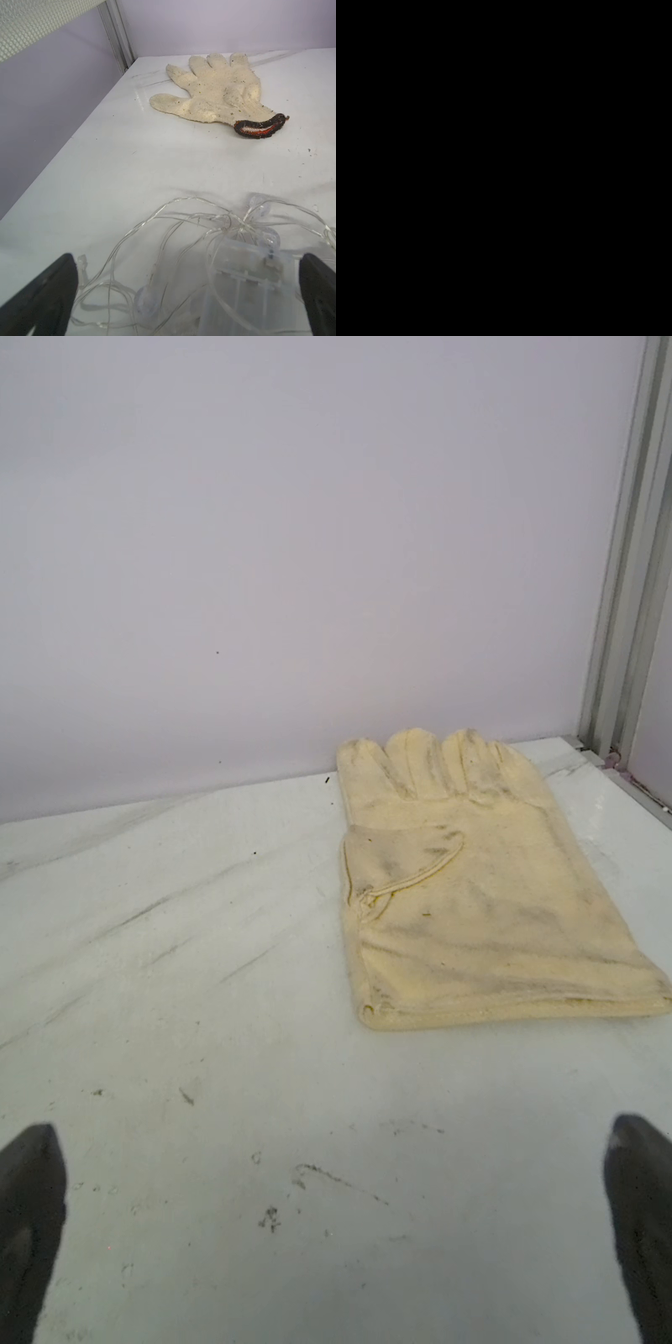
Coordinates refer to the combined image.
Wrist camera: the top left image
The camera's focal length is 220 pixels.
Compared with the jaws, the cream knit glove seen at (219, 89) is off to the right.
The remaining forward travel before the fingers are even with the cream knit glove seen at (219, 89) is 24.8 centimetres.
